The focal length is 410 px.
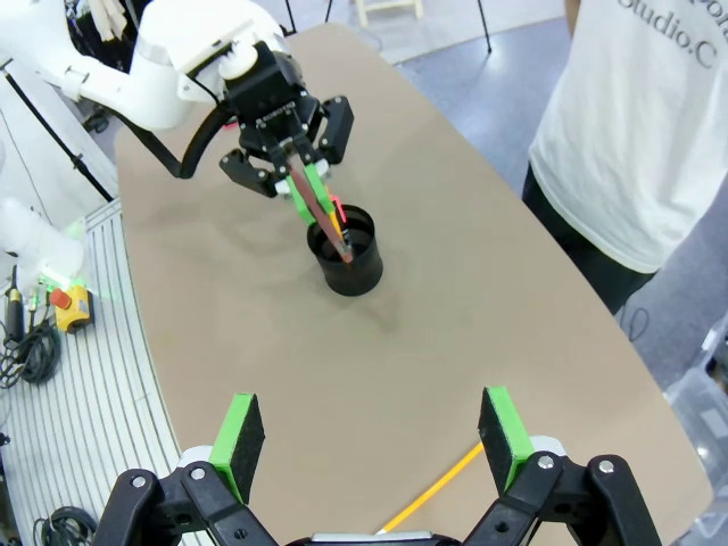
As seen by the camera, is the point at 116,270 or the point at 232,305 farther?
the point at 116,270

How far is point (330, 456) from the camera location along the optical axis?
18.65 inches

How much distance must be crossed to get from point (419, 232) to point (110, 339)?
647 millimetres

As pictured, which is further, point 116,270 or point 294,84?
point 116,270

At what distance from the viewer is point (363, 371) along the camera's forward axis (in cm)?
51.4

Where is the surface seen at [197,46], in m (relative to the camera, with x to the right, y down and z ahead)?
(-0.139, -0.198, 0.285)

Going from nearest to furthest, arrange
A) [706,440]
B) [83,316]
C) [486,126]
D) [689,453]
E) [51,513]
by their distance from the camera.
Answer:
[689,453] < [51,513] < [83,316] < [706,440] < [486,126]

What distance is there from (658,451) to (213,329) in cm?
63.7

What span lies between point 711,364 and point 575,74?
1.265 metres

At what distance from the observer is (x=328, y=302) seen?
1.838ft

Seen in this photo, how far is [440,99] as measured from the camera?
6.621ft

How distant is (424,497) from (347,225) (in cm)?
34.9

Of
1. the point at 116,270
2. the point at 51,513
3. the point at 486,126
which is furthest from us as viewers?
the point at 486,126

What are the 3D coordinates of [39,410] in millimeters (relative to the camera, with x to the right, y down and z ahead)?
(-728, 283, 689)

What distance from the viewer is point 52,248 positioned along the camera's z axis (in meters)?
0.730

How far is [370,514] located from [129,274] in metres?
0.688

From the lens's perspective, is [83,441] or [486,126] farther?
[486,126]

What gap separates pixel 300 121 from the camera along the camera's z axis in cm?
35.4

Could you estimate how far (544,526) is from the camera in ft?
1.314

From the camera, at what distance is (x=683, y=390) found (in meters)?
1.117

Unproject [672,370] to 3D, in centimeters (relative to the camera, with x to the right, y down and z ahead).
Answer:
(117.6, 32.9, 124.0)

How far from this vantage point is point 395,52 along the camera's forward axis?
7.385ft

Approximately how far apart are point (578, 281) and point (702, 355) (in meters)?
1.179
